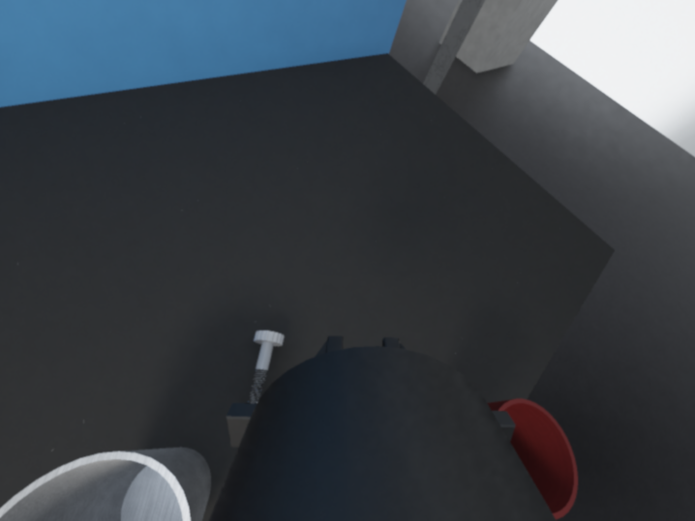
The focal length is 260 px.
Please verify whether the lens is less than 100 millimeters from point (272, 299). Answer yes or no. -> No
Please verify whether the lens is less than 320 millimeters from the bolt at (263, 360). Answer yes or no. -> Yes
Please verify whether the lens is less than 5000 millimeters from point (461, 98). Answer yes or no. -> Yes
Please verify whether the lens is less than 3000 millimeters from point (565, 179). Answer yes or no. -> Yes
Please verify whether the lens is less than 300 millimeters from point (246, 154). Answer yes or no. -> No
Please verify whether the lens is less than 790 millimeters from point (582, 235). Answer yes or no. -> Yes
